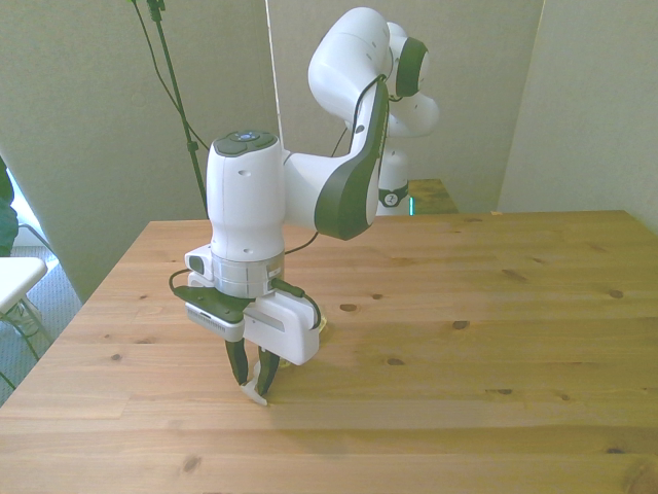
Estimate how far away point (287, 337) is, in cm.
46.9
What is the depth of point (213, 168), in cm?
41.7
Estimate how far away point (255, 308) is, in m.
0.491
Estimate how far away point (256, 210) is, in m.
0.425
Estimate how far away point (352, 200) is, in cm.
46.2
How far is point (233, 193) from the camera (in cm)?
41.5
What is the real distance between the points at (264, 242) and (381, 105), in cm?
25.5
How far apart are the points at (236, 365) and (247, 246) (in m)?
0.219
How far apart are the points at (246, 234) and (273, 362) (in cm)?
19.8
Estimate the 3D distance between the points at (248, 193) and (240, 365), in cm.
28.3
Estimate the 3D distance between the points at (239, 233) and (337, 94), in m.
0.276
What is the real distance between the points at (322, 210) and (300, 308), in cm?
11.6
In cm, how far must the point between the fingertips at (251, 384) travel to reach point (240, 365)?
3.1
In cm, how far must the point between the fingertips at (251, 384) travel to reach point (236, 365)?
3.4
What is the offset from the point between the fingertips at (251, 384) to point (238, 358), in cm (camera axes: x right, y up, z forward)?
-1.8, 3.9, -0.7
